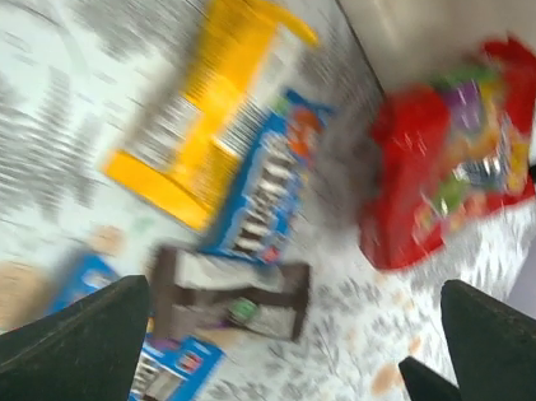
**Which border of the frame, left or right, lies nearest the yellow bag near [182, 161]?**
left

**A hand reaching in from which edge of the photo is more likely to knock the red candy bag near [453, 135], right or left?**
right

